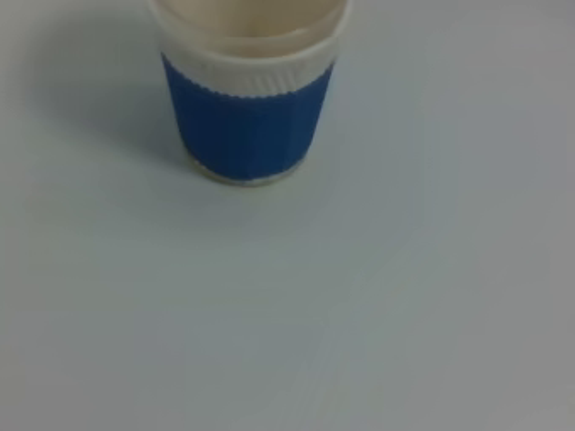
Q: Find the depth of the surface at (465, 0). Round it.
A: 50 cm
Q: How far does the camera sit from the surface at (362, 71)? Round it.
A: 47 cm
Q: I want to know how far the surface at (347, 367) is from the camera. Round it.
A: 38 cm
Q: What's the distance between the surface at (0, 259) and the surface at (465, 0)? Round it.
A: 25 cm
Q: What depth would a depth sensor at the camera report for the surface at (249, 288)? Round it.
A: 39 cm
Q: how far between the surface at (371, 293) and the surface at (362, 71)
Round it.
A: 12 cm
